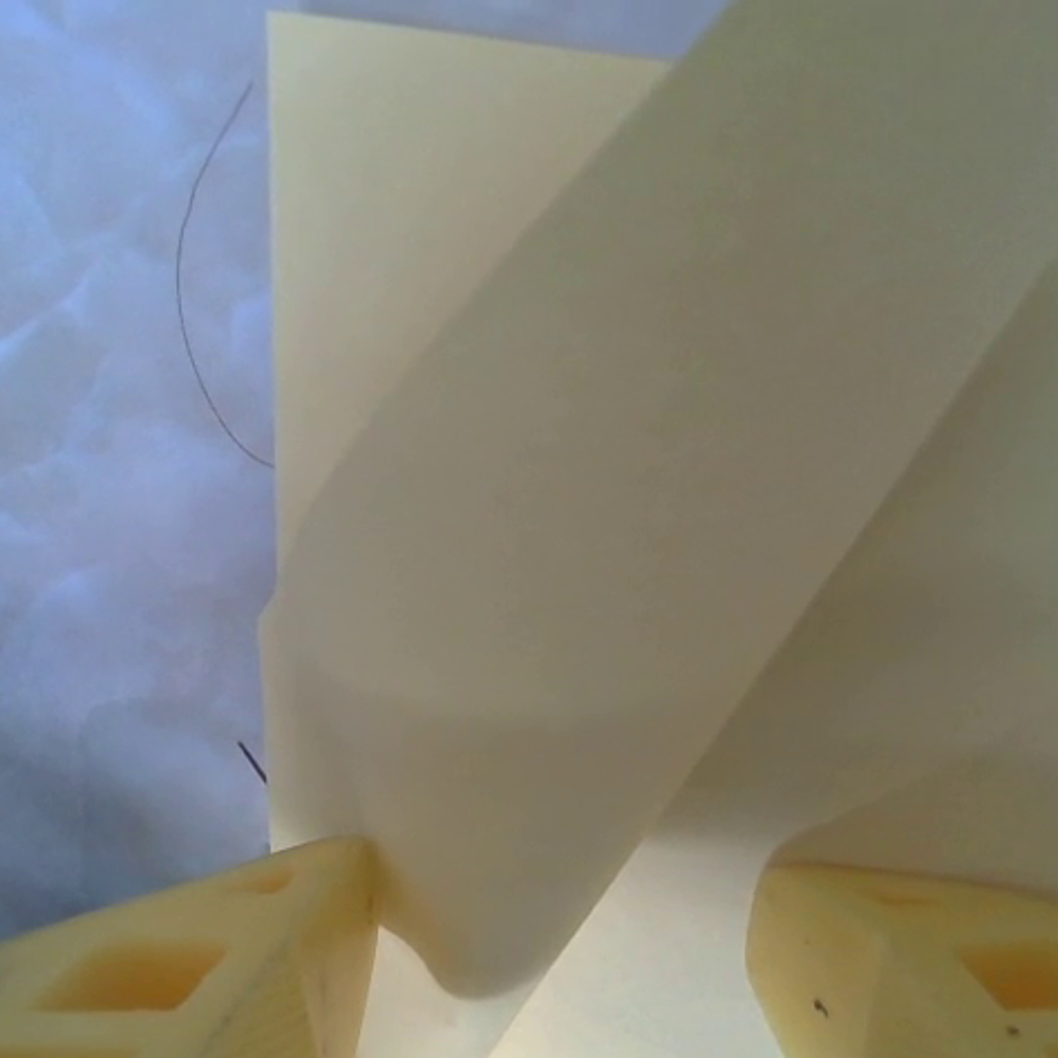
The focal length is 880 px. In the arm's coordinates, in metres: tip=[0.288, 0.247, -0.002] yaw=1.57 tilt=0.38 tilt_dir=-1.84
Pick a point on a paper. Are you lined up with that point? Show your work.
Paper: at (1038, 683)
Where the gripper would land: (590, 878)
Offset right in the picture ≈ 0.038 m
Offset up in the picture ≈ 0.032 m
Picture right, in the arm's axes = (cos(yaw), sin(yaw)) = (cos(1.57), sin(1.57)) = (0.001, 1.000)
Picture up, in the arm's axes = (-sin(yaw), cos(yaw)) = (-1.000, 0.001)
Move = offset right × picture right + offset up × picture up = 0.038 × (0.001, 1.000) + 0.032 × (-1.000, 0.001) = (-0.032, 0.038) m
Goal = tip + move = (0.288, 0.247) + (-0.032, 0.038) = (0.256, 0.285) m
Length of the move = √((-0.032)² + 0.038²) = 0.050 m
Lined up (within 0.02 m)? 0.050 ≥ 0.02, so no
